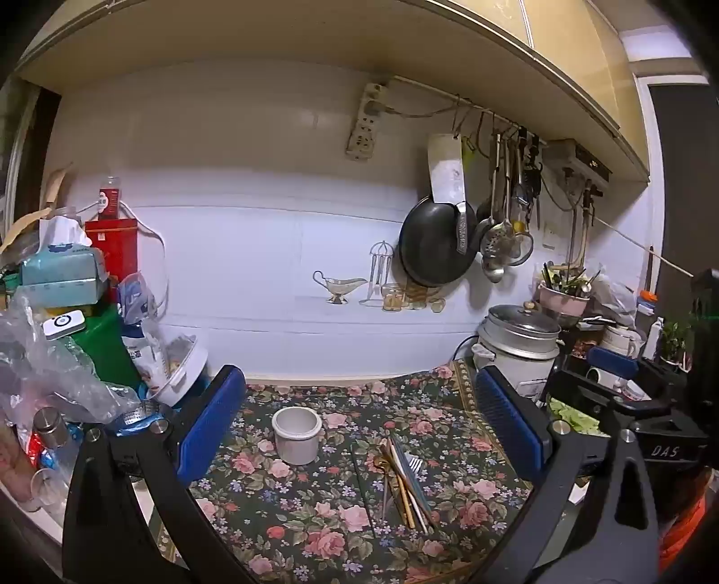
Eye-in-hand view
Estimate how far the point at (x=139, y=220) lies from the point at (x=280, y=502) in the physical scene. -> 0.667 meters
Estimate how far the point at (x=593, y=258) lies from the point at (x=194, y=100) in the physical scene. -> 1.515 meters
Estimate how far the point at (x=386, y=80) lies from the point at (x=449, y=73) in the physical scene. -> 0.152 meters
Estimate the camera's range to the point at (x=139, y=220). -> 0.486 meters
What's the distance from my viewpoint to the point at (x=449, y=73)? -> 0.444 meters
